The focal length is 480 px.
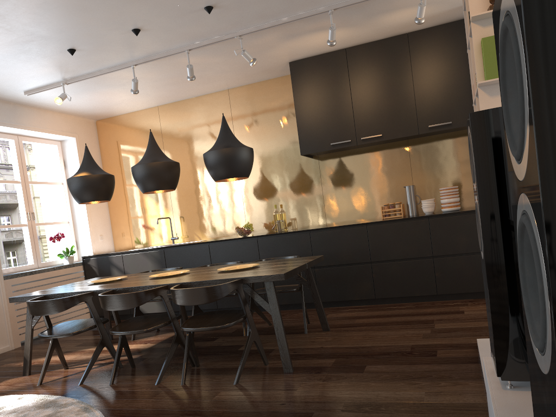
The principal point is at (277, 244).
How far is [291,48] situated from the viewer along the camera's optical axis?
501cm

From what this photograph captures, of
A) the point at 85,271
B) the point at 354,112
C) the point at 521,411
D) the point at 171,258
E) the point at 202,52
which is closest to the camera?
the point at 521,411

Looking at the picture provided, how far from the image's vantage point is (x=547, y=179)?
522 millimetres

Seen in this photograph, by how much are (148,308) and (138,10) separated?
11.7 feet

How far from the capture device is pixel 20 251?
2115 inches

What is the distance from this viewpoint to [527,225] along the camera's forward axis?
0.62 metres

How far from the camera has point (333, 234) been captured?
5.19 meters

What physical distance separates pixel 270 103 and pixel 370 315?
9.75 feet

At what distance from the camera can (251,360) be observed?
3.68 m

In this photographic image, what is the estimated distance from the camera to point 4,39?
3.93 metres

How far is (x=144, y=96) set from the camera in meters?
6.06

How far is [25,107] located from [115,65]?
1.70m

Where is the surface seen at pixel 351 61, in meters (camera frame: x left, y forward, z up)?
(-0.79, 5.18, 1.98)

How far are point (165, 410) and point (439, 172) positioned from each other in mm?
4009

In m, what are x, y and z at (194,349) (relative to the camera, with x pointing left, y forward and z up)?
(0.63, 3.61, -0.79)

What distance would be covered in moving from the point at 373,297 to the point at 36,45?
3.97 m

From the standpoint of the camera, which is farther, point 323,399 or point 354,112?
point 354,112

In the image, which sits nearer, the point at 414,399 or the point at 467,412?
the point at 467,412

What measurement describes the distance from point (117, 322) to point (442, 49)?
406 centimetres

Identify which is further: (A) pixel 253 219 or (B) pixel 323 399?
(A) pixel 253 219

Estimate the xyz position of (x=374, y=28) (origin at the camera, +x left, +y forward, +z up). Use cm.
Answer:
(-96, 475, 214)

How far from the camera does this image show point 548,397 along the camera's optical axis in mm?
628

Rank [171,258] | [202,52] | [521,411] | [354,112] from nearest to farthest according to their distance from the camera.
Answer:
1. [521,411]
2. [202,52]
3. [354,112]
4. [171,258]
